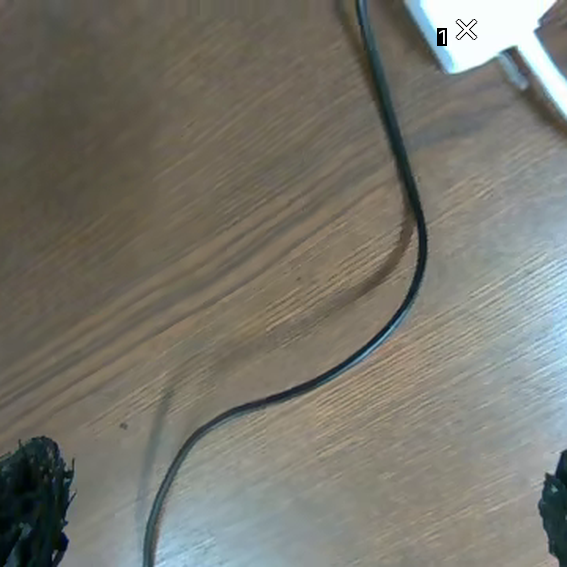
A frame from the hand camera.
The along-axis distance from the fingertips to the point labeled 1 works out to 0.164 meters.
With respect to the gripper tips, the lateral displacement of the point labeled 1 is 0.063 meters to the right.
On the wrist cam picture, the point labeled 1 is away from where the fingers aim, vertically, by 0.079 meters up.
